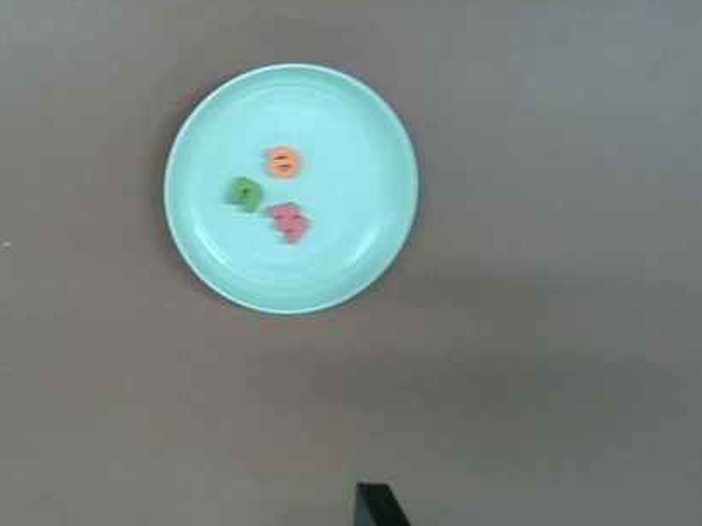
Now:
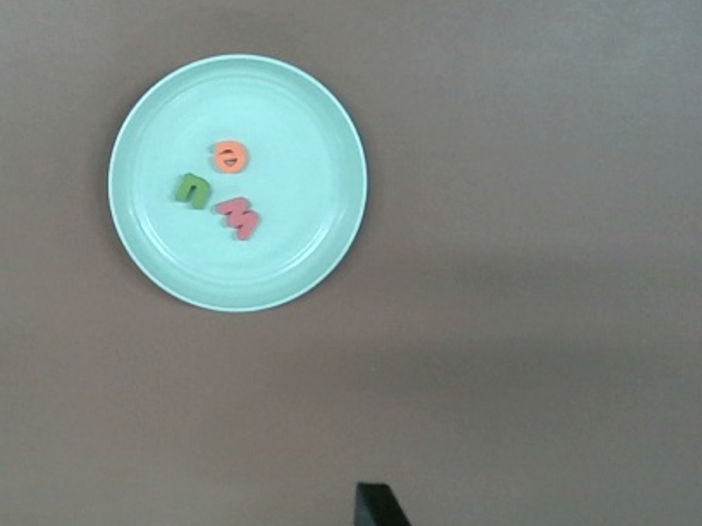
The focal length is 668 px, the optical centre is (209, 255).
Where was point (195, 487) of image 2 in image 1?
[230, 483]
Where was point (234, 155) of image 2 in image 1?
[288, 161]
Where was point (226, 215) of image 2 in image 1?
[276, 219]
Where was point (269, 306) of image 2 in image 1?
[313, 309]
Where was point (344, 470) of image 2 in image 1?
[369, 470]
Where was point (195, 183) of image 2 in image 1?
[247, 186]
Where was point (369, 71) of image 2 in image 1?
[421, 84]
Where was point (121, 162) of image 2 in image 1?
[178, 163]
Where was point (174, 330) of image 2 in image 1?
[219, 329]
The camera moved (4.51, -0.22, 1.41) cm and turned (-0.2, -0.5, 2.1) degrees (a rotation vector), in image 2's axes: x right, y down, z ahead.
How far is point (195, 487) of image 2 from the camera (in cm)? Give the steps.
In image 1: (230, 483)
Lens distortion: small
Without the rotation = (230, 483) rotated by (0.2, 0.5, -2.1) degrees = (244, 479)
Disparity in x = 244 - 195 = 49 px
Pixels from centre = 244 - 209 = 35 px
Depth = (focal length × move right - pixels from centre × move ahead) / disparity = (668 × 4.51 - 35 × 1.41) / 49 = (3012.68 - 49.35) / 49 = 2963.33 / 49 = 60.5 cm
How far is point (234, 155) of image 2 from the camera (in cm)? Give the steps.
In image 1: (288, 161)
Lens distortion: small
Without the rotation = (288, 161) rotated by (0.2, 0.5, -2.1) degrees = (290, 156)
Disparity in x = 290 - 234 = 56 px
Pixels from centre = 290 - 209 = 81 px
Depth = (focal length × move right - pixels from centre × move ahead) / disparity = (668 × 4.51 - 81 × 1.41) / 56 = (3012.68 - 114.21) / 56 = 2898.47 / 56 = 51.8 cm
